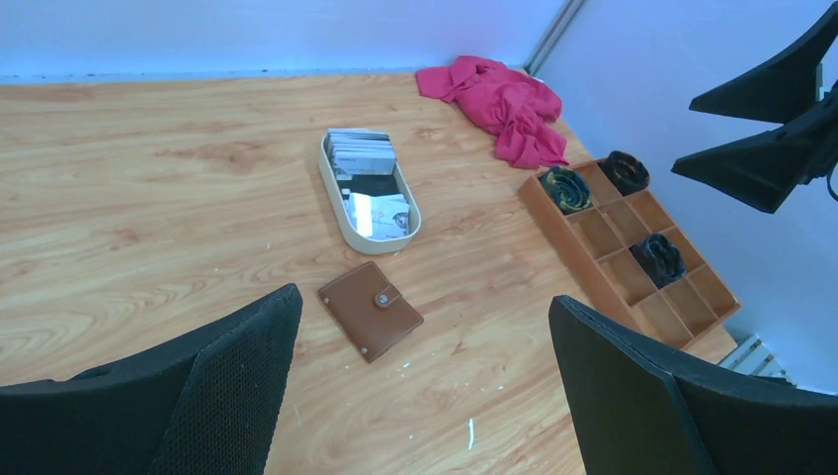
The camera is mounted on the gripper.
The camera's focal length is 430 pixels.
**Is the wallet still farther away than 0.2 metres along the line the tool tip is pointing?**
No.

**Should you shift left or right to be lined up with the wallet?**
Left.

